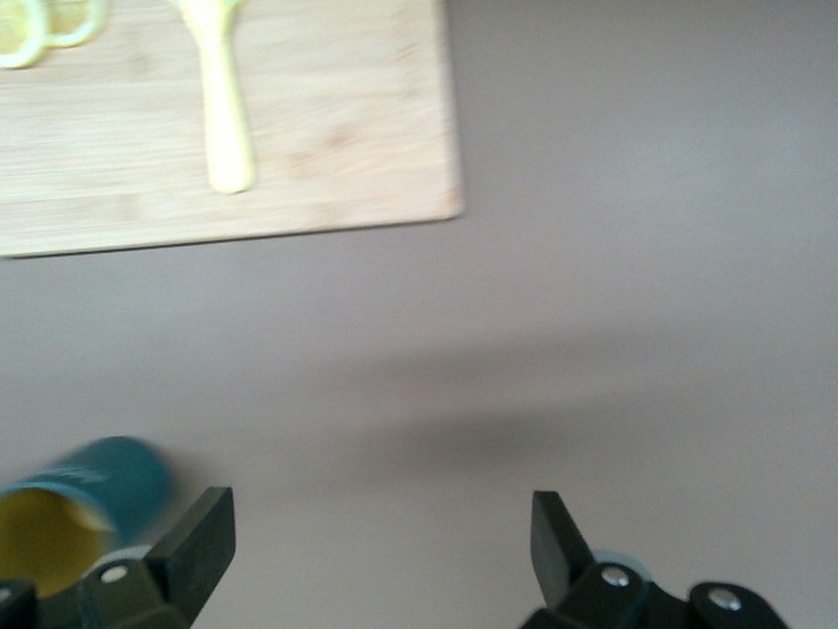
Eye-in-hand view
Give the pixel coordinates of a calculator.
The camera can't see the calculator from here.

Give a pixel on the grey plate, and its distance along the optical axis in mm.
This image doesn't seem to have a grey plate in it.

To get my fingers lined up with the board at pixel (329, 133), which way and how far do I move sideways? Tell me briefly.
About 56 mm to the left.

